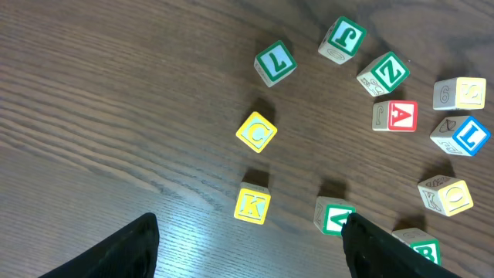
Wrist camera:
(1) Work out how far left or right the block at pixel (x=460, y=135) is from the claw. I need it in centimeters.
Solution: right by 21 centimeters
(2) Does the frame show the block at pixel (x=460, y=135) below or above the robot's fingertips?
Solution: above
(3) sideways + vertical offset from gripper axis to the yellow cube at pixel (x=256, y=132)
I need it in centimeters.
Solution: right by 1 centimeter, then down by 3 centimeters
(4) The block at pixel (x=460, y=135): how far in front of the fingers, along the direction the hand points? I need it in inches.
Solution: 6 inches
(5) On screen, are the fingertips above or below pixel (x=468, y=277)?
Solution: above
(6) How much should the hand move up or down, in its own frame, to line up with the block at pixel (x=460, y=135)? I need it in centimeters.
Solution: down by 3 centimeters
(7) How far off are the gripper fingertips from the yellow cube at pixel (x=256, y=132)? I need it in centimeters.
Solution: 15 centimeters
